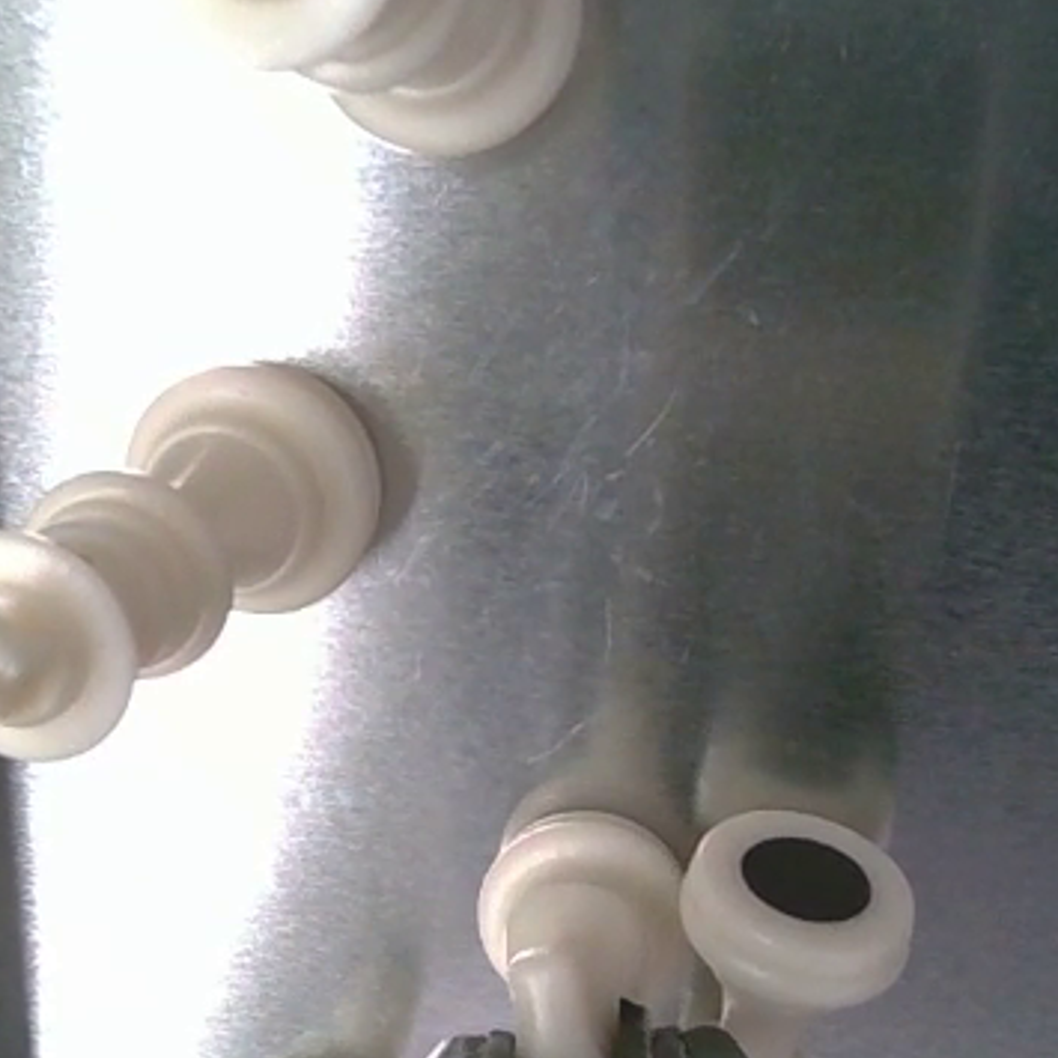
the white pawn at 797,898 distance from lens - 98 mm
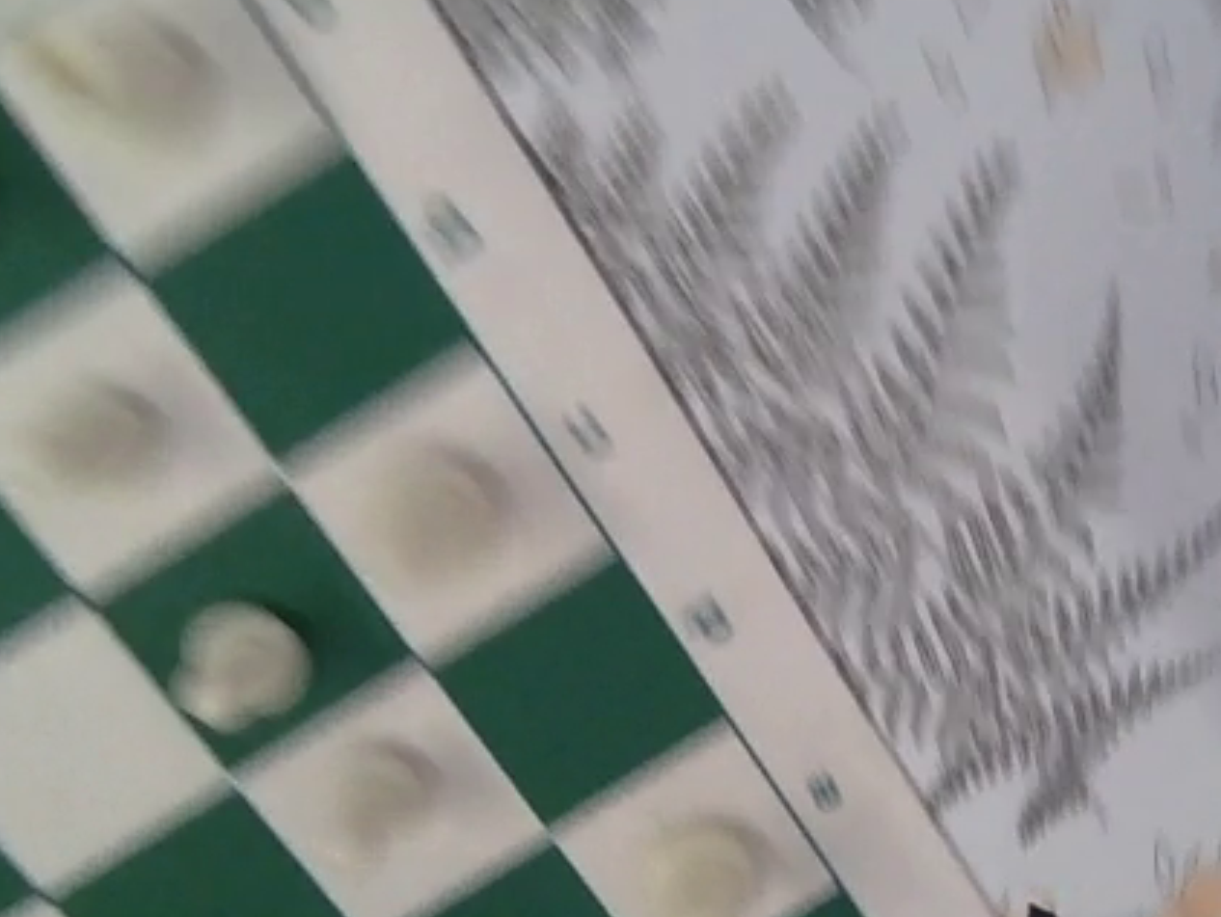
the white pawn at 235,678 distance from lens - 193 mm
